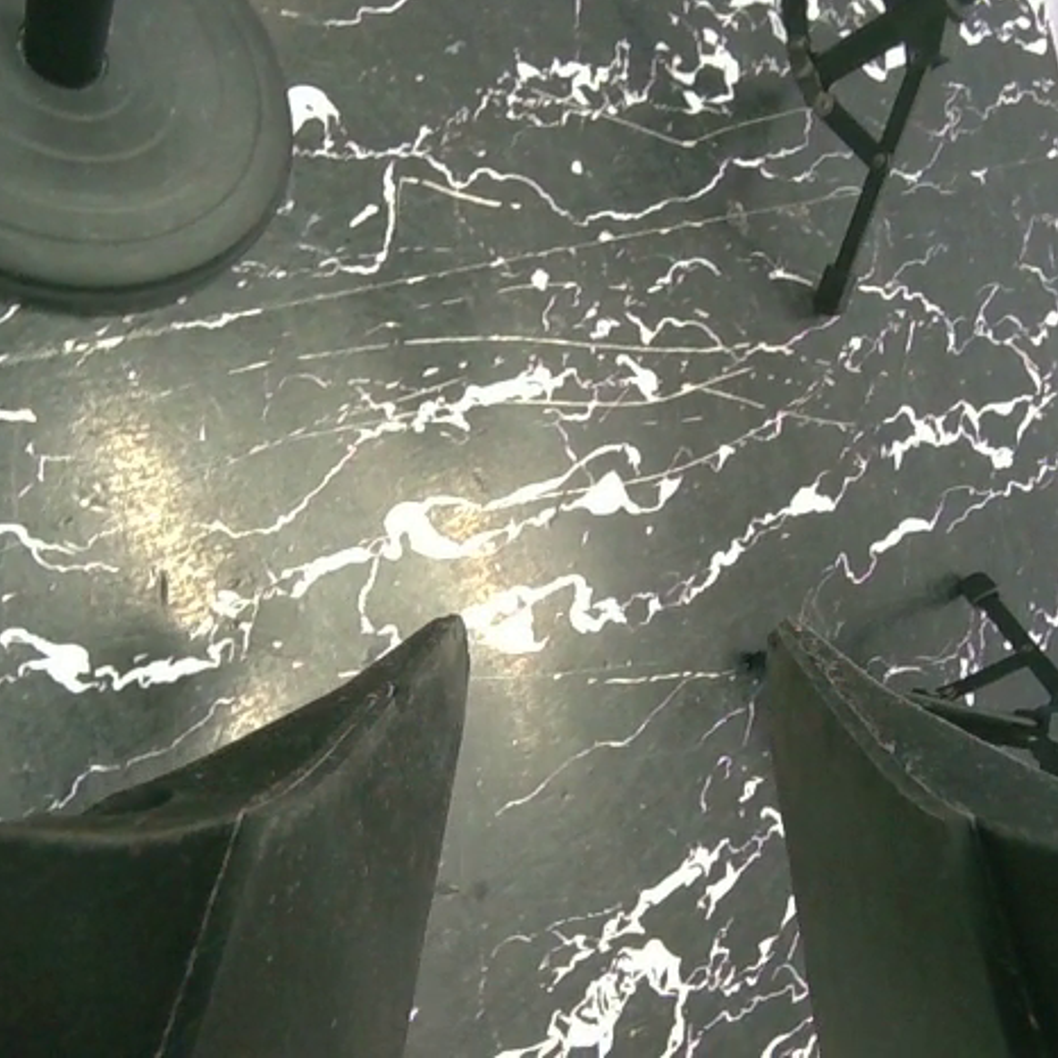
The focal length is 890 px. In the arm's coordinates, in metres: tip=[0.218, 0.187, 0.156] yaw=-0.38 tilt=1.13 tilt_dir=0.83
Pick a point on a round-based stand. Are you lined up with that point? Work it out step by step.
Round-based stand: at (101, 182)
Going straight down, the gripper lands at: (328, 641)
Gap right in the picture ≈ -0.069 m
Gap up in the picture ≈ 0.120 m
Picture right, in the arm's axes = (cos(yaw), sin(yaw)) = (cos(-0.38), sin(-0.38)) = (0.929, -0.371)
Picture up, in the arm's axes = (-sin(yaw), cos(yaw)) = (0.371, 0.929)
Move = gap right * picture right + gap up * picture up = -0.069 * (0.929, -0.371) + 0.120 * (0.371, 0.929) = (-0.020, 0.137) m
Goal = tip + move = (0.218, 0.187) + (-0.020, 0.137) = (0.198, 0.324) m
Length of the move = sqrt((-0.020)^2 + 0.137^2) = 0.138 m
Lined up (within 0.02 m)? 0.138 >= 0.02, so no
